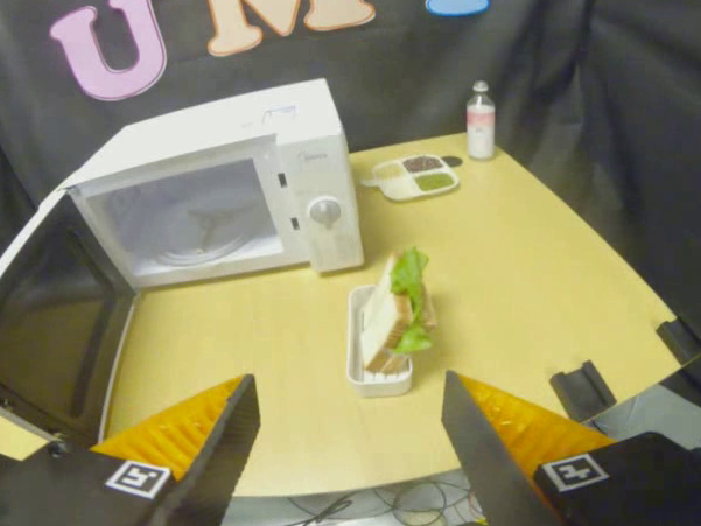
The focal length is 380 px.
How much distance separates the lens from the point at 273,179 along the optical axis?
1.563ft

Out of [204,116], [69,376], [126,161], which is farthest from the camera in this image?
[204,116]

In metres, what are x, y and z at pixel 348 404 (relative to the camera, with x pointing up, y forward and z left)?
(-0.187, 0.406, 0.002)

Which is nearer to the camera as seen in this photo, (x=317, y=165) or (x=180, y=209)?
(x=317, y=165)

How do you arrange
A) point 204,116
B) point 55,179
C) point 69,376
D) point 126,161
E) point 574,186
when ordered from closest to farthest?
point 69,376
point 126,161
point 204,116
point 55,179
point 574,186

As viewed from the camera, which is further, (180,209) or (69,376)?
(180,209)

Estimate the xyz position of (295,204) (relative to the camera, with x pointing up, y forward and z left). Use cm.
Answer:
(8.6, 47.7, 7.1)

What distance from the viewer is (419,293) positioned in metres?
0.373

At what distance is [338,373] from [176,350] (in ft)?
0.807

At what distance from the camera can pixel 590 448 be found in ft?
0.267

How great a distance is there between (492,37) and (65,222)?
94.8 cm

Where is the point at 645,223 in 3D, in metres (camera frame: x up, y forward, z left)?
(0.100, 0.796, -0.828)

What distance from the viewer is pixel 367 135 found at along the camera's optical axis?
837 millimetres

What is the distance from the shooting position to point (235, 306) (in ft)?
1.806

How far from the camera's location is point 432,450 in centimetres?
34.2

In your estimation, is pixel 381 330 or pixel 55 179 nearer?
pixel 381 330

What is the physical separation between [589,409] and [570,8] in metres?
0.995

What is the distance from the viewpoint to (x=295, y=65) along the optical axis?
26.85 inches

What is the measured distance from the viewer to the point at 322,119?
447 millimetres

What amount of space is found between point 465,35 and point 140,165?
2.430 feet

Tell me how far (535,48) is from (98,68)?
1.060 metres

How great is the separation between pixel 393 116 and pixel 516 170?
1.044 ft

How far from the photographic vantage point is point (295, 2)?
1.865 feet
